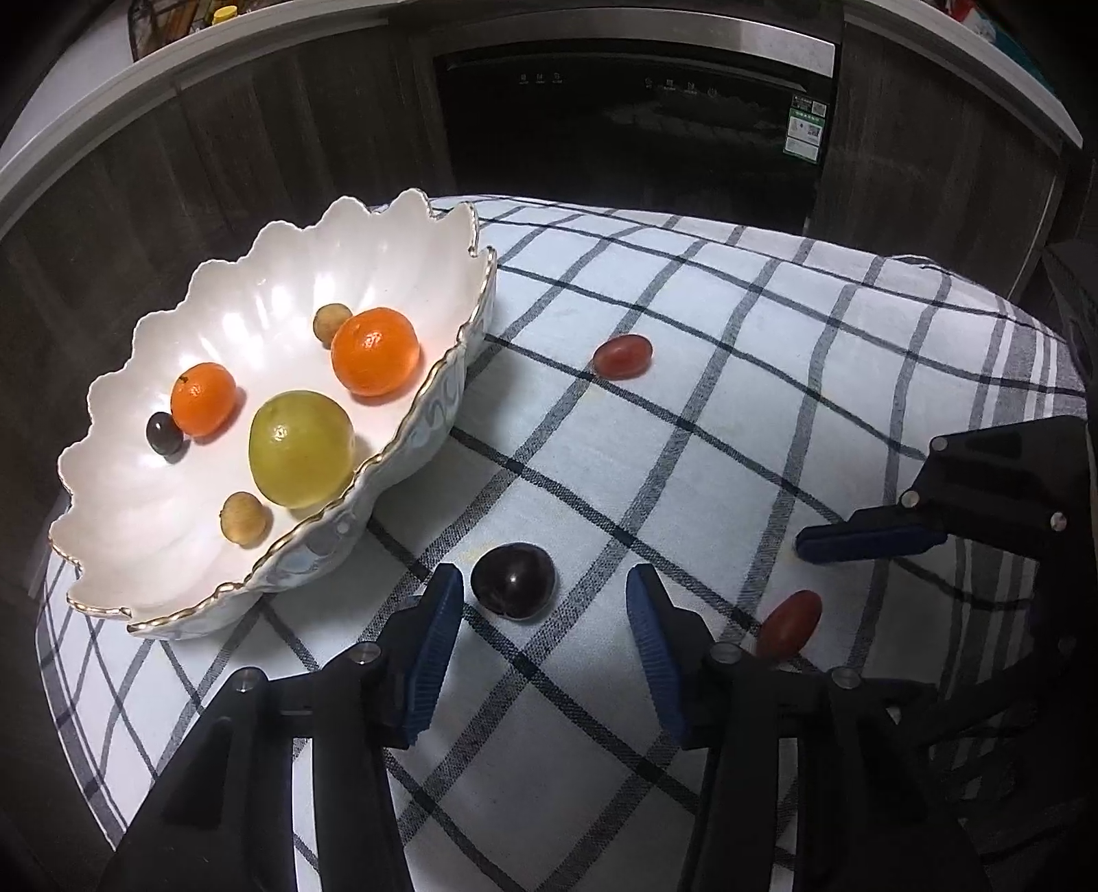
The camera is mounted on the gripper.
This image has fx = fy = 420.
Does the white scalloped bowl at pixel <385, 227> lie farther from the camera than the dark plum, or closer to it? -> Farther.
With fingers that open to 4.5 centimeters, is the dark plum narrow enough for the gripper to close around it? -> Yep.
Hey, how would you shift the green fruit at pixel <302, 459> so it ends up where the dark plum at pixel <513, 582> is? Use the camera's left/right, up/down and forward/back. -> 8.0 centimeters right / 3.9 centimeters down / 1.1 centimeters back.
quick one: in the image, would the white scalloped bowl at pixel <385, 227> go down or up to get to the green fruit at pixel <302, 459>? -> Down.
